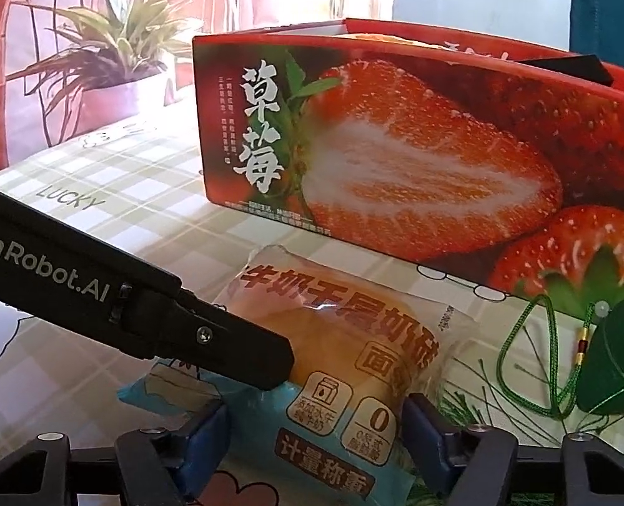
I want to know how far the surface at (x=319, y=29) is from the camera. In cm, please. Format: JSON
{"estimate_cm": 41.6}
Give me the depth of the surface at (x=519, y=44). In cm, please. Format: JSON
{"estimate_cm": 37.3}
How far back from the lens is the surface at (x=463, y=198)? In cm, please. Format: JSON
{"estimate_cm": 24.3}
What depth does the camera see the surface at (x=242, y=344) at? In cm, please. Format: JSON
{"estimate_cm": 12.6}
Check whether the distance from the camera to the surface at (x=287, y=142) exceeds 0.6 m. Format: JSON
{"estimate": false}
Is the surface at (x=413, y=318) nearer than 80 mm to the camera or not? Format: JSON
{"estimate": false}
